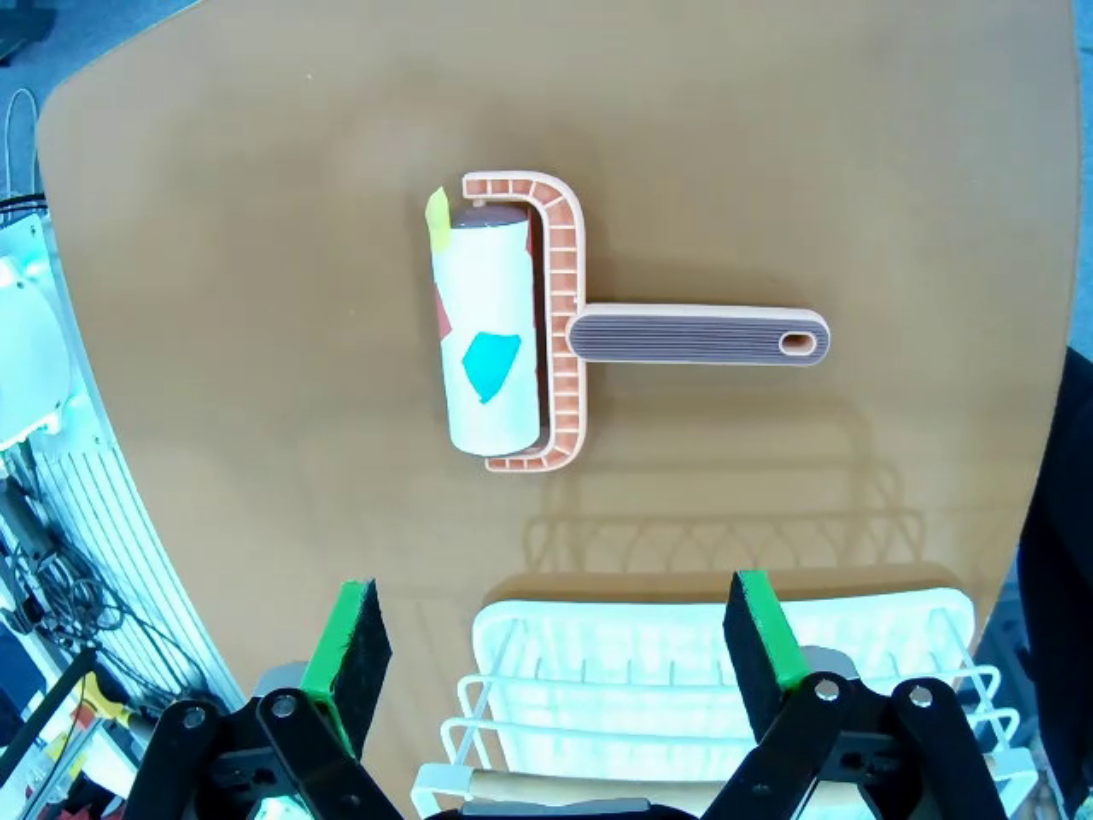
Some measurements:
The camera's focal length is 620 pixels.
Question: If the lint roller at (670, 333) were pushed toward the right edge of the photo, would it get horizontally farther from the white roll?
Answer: yes

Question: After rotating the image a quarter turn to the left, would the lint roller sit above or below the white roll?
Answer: above

